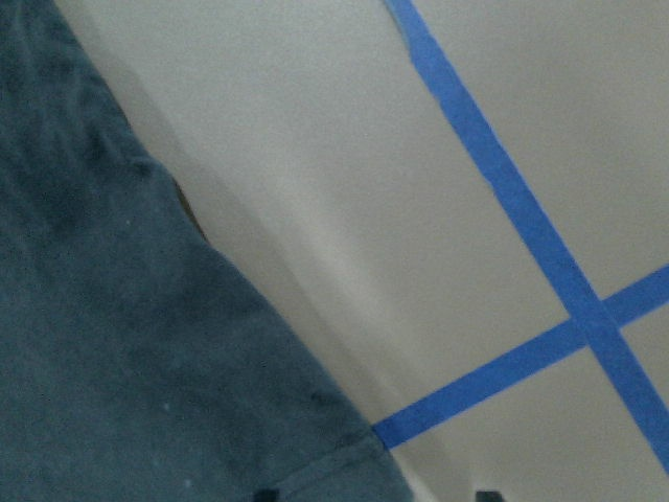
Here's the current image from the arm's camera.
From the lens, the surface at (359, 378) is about 16.3 cm away.
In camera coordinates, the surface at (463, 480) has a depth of 15.8 cm.
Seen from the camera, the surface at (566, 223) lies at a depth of 15.1 cm.
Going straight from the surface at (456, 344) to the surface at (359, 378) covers 3.4 cm.
